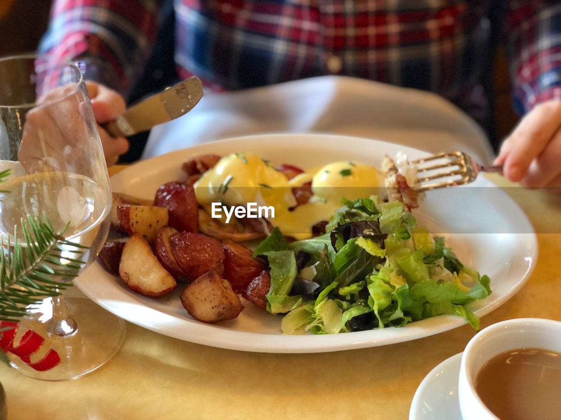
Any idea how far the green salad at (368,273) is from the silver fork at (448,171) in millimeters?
~157 mm
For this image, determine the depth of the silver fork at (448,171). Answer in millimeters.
~662 mm
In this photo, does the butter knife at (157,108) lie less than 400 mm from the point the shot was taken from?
no
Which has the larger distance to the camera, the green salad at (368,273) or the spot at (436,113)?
the spot at (436,113)
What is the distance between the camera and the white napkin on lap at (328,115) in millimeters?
~880 mm
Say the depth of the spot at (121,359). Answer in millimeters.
~530 mm
